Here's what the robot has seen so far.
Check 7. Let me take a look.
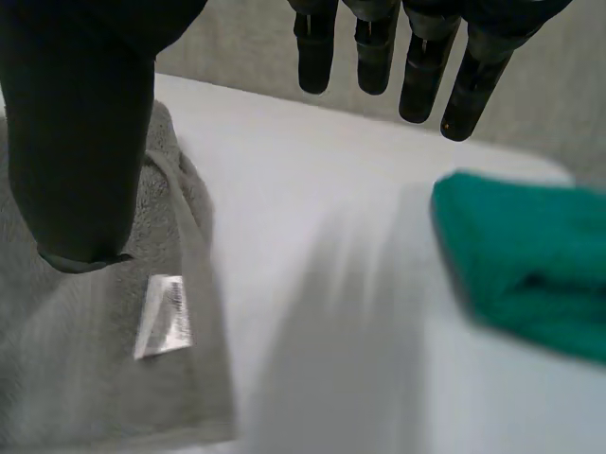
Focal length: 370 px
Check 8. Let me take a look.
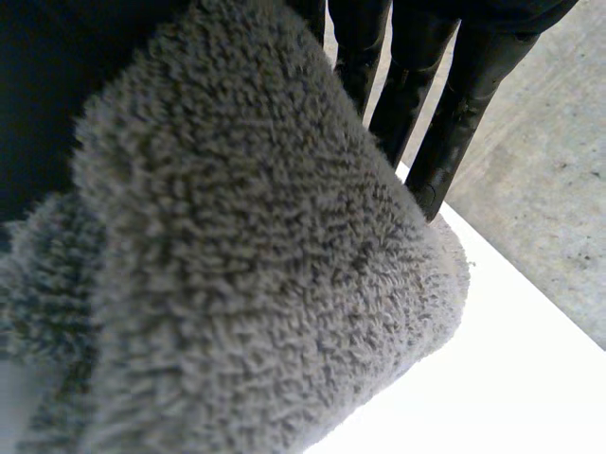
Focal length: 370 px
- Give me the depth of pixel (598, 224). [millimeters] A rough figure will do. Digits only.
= 515
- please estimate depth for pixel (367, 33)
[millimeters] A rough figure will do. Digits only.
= 116
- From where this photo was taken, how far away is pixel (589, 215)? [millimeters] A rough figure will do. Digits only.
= 520
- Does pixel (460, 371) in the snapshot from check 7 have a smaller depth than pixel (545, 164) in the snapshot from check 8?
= yes
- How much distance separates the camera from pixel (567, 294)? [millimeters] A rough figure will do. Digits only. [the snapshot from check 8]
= 536
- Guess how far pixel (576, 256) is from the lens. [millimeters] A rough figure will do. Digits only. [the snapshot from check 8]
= 529
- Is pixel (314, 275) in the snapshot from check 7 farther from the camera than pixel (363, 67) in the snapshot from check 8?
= yes
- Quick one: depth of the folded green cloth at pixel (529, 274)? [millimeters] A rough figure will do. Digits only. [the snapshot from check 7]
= 226
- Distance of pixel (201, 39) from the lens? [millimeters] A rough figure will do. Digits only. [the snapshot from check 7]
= 646
